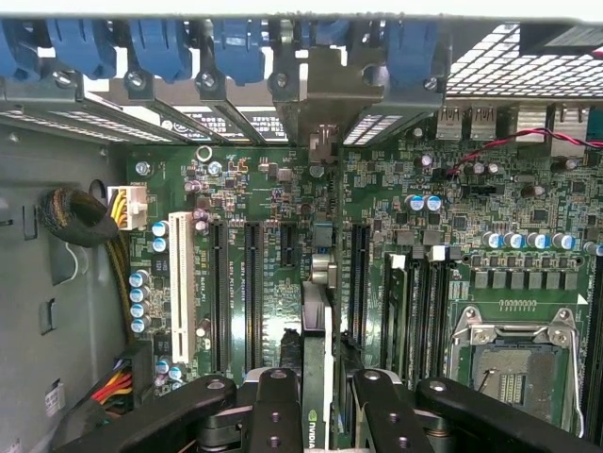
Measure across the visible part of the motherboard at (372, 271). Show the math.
True size ≈ 27.3 cm
Edges: (131, 250), (592, 291)
Apparent size = sqrt((592 - 131)^2 + (291 - 250)^2) = 463 px
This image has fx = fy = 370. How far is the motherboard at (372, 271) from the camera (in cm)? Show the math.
Distance from the camera = focal length * true size / apparent size = 370 * 27.3 / 463 = 21.8 cm
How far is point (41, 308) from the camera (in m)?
0.159
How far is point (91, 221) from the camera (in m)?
0.172
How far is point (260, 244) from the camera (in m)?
0.216
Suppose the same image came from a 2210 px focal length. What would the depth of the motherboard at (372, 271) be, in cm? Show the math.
Distance from the camera = focal length * true size / apparent size = 2210 * 27.3 / 463 = 130.3 cm
